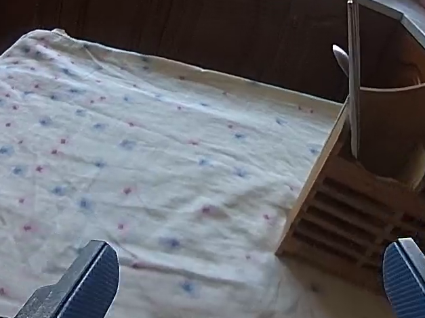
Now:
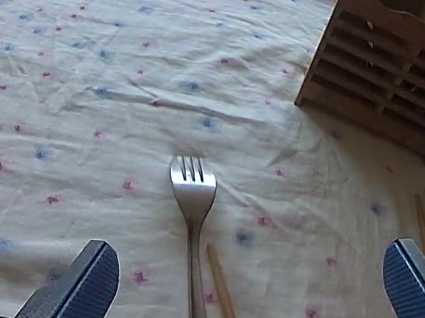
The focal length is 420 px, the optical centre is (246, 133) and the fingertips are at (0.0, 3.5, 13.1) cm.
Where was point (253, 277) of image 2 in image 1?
out of view
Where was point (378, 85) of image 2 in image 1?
[358, 243]
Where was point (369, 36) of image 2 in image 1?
[352, 201]
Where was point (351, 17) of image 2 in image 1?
[335, 184]
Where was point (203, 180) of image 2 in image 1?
out of view
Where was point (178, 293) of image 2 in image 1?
out of view
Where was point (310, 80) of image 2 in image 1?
[291, 235]
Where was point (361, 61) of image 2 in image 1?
[343, 222]
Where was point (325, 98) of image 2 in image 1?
[306, 252]
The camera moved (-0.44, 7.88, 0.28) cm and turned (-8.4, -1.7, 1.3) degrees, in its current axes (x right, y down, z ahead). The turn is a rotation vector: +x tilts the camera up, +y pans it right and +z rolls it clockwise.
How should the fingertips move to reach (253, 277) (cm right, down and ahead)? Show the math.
Same point in image 1: out of view, so can't triangulate
Estimated depth ≈ 22.8 cm
Right of the camera ≈ 0.4 cm
Down from the camera ≈ 8.2 cm
Offset = (right, down, depth) − fingertips = (0.4, 8.2, 22.8) − (0.0, 3.5, 13.1) = (0.4, 4.7, 9.7) cm
Is that point where the fingertips would close? no
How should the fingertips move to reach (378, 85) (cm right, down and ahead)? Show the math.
Same point in image 1: (358, 243)
Lens distortion: too large to triangulate
Estimated depth ≈ 32.6 cm
Right of the camera ≈ 10.7 cm
Down from the camera ≈ -3.9 cm
Offset = (right, down, depth) − fingertips = (10.7, -3.9, 32.6) − (0.0, 3.5, 13.1) = (10.7, -7.4, 19.5) cm
Is that point where the fingertips would close? no
